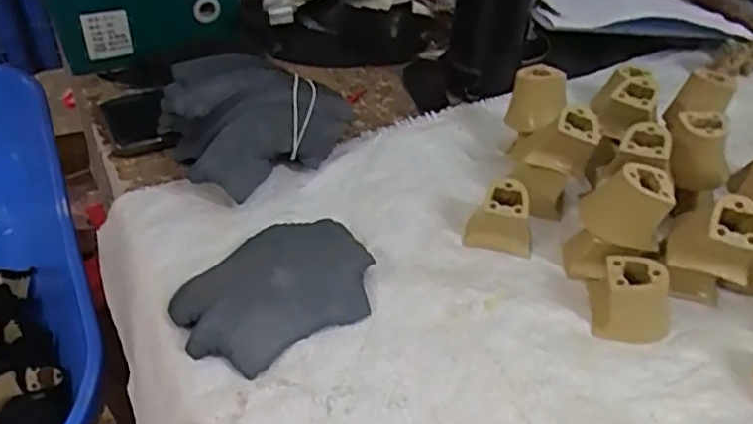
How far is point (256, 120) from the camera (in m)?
0.466
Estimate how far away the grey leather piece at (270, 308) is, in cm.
39.8
